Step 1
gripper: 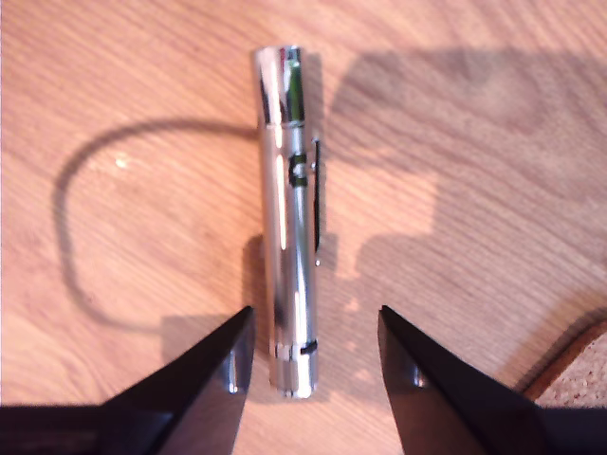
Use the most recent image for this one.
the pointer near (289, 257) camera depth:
5.3 inches
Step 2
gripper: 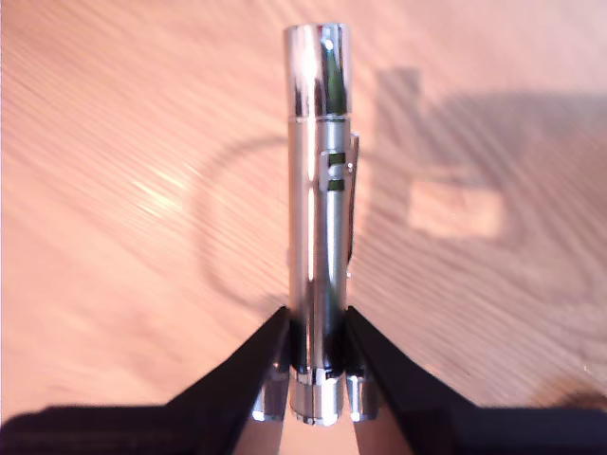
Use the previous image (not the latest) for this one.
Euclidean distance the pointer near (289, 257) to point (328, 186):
1.1 inches
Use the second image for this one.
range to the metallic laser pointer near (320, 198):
4.3 inches
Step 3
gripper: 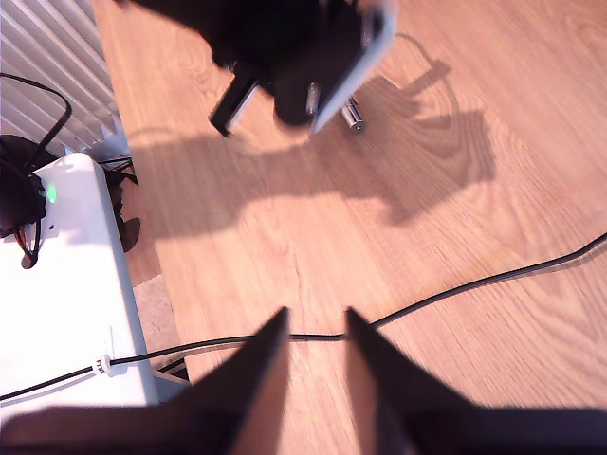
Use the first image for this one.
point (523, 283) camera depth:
6.2 inches
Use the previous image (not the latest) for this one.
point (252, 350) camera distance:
4.0 inches
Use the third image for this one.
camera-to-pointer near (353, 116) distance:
15.7 inches
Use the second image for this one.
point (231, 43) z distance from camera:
7.2 inches
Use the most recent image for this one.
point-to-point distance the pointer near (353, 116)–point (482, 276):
7.1 inches
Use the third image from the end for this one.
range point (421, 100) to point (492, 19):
1.3 inches
